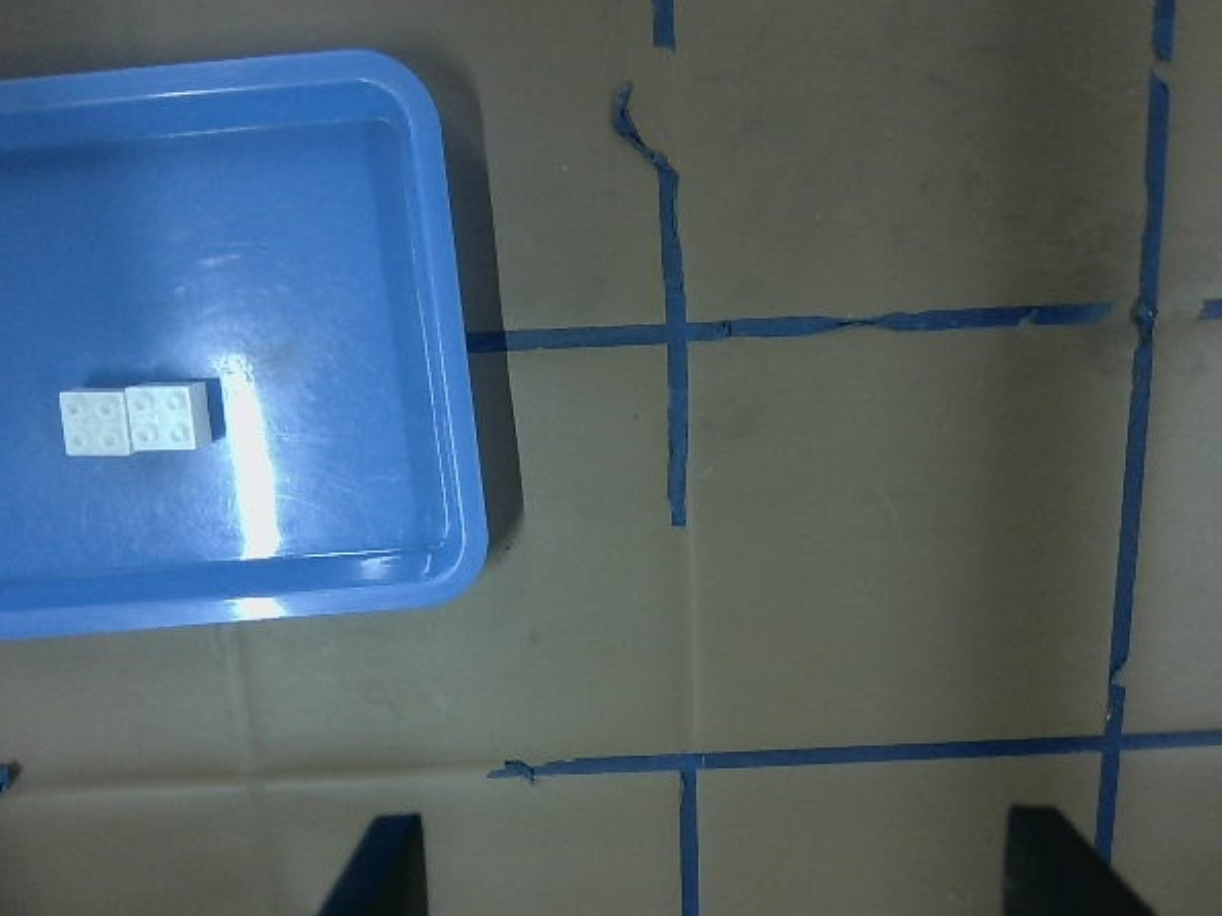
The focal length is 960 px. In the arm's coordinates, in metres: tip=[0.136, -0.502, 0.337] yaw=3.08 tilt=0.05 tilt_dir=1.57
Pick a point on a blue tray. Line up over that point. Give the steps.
Blue tray: pixel (226, 224)
Spot straight below the gripper: (661, 492)
Gap right in the picture ≈ -0.210 m
Gap up in the picture ≈ 0.139 m
Picture right, in the arm's axes = (cos(yaw), sin(yaw)) = (cos(3.08), sin(3.08)) = (-0.998, 0.062)
Picture up, in the arm's axes = (-sin(yaw), cos(yaw)) = (-0.062, -0.998)
Move = gap right × picture right + gap up × picture up = -0.210 × (-0.998, 0.062) + 0.139 × (-0.062, -0.998) = (0.201, -0.152) m
Goal = tip + move = (0.136, -0.502) + (0.201, -0.152) = (0.337, -0.654) m
Distance to move = √(0.201² + (-0.152)²) = 0.252 m
Lined up before the move (within 0.02 m)? 0.252 ≥ 0.02, so no
